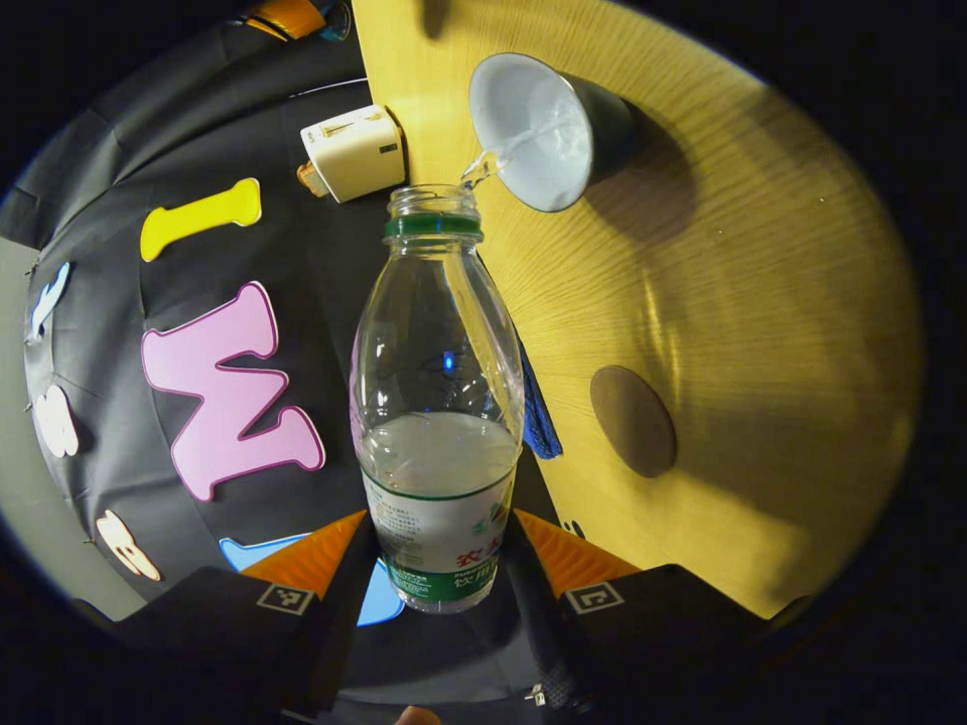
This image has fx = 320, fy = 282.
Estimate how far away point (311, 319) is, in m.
0.496
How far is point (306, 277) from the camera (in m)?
0.505
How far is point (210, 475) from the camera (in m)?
0.417
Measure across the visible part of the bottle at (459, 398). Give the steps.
Real size ≈ 5.4 cm
Opposite edges: (351, 398), (523, 398)
Apparent size = 523 − 351 = 172 px
